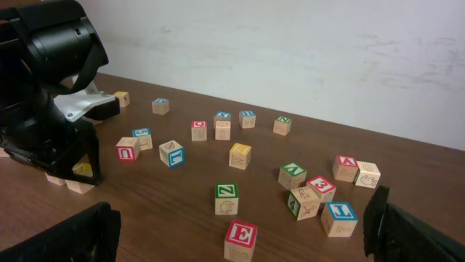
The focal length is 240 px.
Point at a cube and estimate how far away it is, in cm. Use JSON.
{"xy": [339, 219], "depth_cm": 28.3}
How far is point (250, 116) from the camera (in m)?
0.532
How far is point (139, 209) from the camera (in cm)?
32.0
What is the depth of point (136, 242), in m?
0.276
